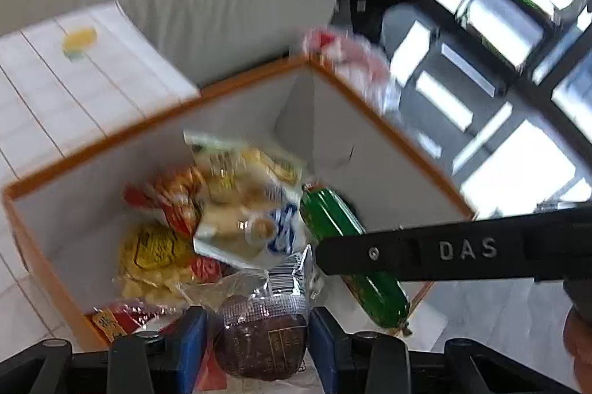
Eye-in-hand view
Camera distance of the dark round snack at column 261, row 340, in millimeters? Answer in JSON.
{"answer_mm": 132}
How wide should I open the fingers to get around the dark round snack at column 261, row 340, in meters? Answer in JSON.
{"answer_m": 0.029}
